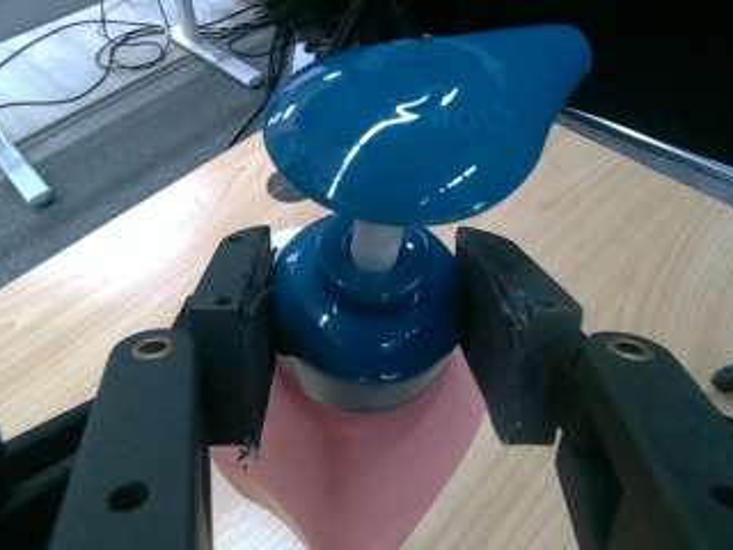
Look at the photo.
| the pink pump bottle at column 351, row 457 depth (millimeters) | 98 |
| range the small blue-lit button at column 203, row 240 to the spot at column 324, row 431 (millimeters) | not in frame |
